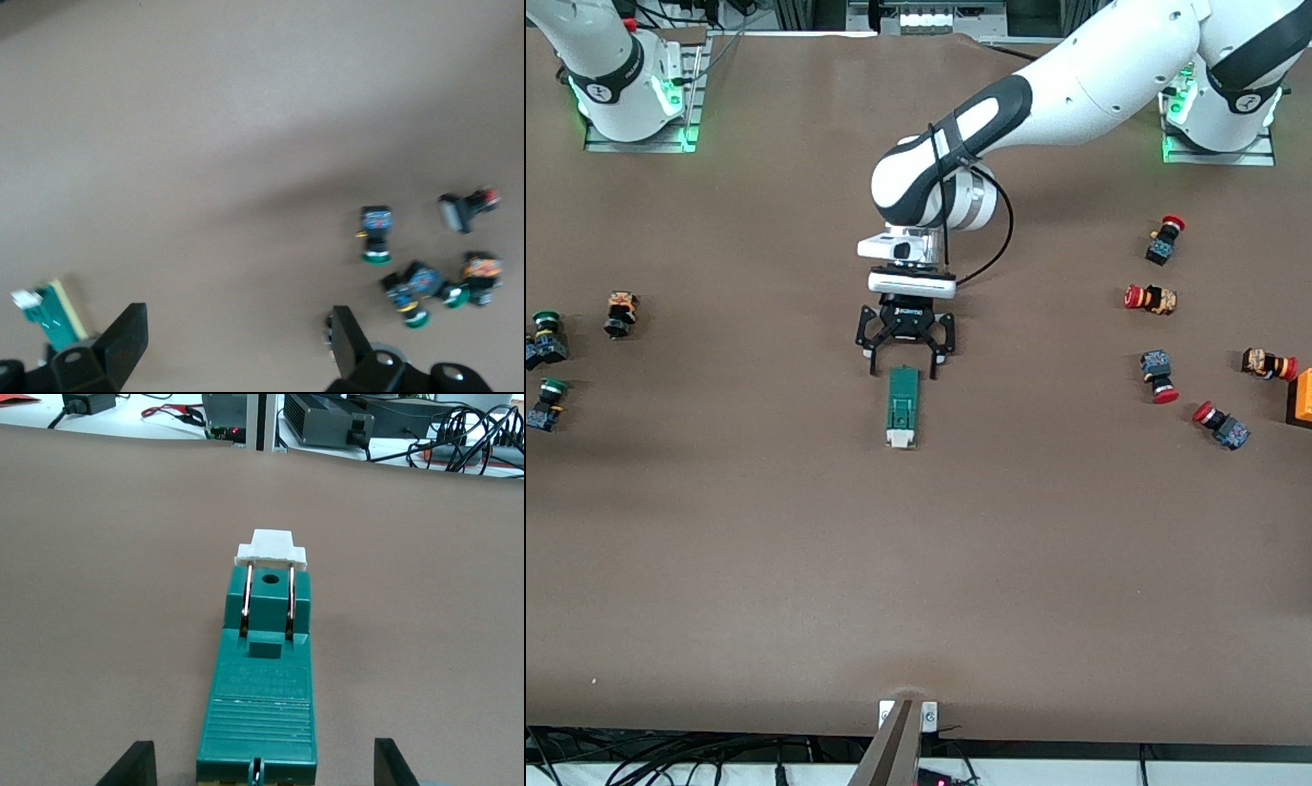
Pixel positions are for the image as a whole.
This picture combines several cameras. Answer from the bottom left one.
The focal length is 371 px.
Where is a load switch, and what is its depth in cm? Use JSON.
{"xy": [264, 689], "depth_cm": 15.0}
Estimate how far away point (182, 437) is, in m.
0.56
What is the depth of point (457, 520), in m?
0.41
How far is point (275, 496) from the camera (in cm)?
40.1
